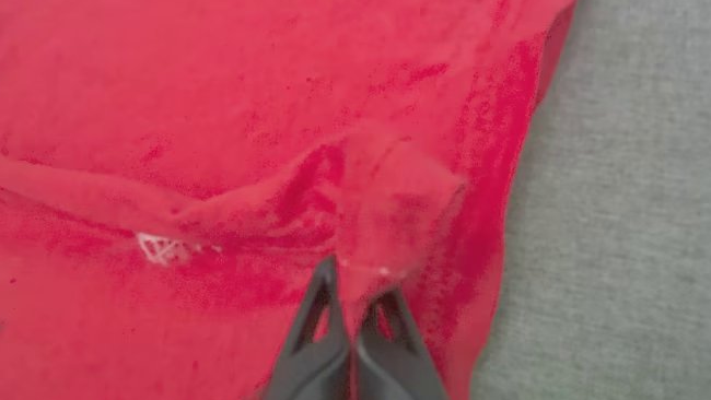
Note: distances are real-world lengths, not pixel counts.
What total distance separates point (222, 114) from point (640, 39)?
0.421 ft

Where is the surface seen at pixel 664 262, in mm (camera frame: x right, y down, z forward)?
(74, 15, 128)

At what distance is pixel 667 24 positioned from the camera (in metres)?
0.164

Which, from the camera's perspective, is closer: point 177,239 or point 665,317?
point 665,317

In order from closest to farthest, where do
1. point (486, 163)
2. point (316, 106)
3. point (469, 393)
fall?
point (469, 393) → point (486, 163) → point (316, 106)

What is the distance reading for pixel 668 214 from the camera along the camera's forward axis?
0.133m

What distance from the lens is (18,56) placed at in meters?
0.207

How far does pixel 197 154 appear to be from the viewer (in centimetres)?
16.5

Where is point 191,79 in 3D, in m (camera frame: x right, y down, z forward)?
(-0.055, -0.040, 0.182)

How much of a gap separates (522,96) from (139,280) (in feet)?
0.396

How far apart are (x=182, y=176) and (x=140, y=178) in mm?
14

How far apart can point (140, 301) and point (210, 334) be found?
26 millimetres

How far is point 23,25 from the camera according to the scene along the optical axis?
216mm

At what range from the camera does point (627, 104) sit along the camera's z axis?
151 millimetres

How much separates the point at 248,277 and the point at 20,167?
9.1cm

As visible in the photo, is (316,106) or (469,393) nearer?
(469,393)

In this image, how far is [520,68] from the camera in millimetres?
156

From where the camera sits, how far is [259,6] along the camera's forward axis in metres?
0.195

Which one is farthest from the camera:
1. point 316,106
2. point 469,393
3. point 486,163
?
point 316,106

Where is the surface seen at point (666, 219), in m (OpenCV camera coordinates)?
(0.077, 0.005, 0.133)

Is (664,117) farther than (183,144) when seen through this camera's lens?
No

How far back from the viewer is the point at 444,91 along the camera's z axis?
15.8 centimetres

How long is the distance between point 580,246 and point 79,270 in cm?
14.3
